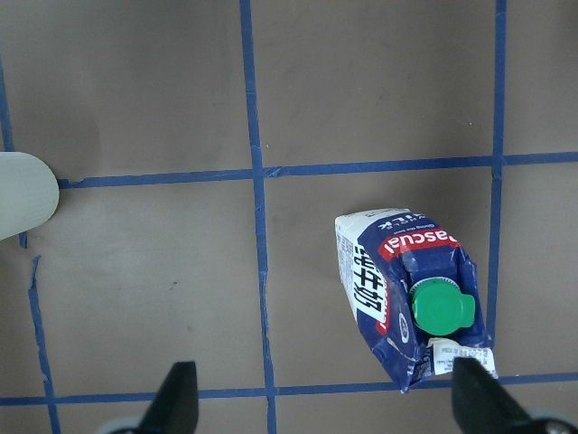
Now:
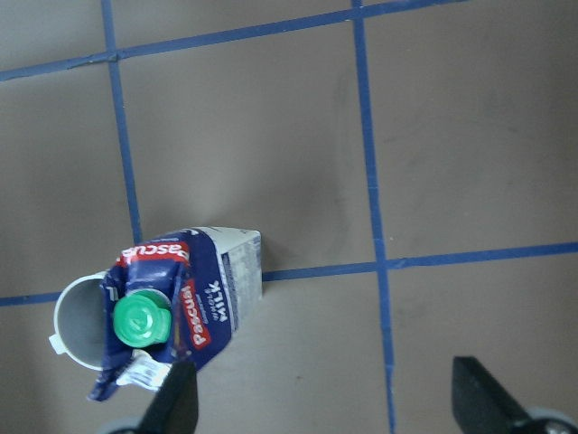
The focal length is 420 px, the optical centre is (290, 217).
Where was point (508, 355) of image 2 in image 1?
hidden
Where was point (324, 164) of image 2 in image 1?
[204, 65]
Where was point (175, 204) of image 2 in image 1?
[48, 100]
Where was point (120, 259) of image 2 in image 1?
out of view
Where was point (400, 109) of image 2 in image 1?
[280, 14]
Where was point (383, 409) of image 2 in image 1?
[256, 314]
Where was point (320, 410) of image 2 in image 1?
[195, 315]
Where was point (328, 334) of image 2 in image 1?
[204, 240]
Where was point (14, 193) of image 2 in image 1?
out of view
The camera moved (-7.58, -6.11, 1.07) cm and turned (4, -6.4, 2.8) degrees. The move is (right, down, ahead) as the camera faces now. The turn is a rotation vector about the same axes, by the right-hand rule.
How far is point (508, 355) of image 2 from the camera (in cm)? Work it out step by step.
Same point in image 1: hidden, so can't triangulate
Depth by eye ~ 40.6 cm
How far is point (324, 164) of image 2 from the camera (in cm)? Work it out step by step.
Same point in image 1: (204, 65)
Lens distortion: small
Corrected for the turn = (204, 65) rotated by (-4, 6.4, -2.8) degrees = (247, 103)
Shift in x = 247 - 324 = -77 px
Pixels from centre = 247 - 290 = -43 px
Depth = (focal length * move right - pixels from centre * move ahead) / shift = (420 * (-7.58) - (-43) * 1.07) / (-77) = (-3183.6 - (-46.01)) / (-77) = -3137.59 / (-77) = 40.7 cm
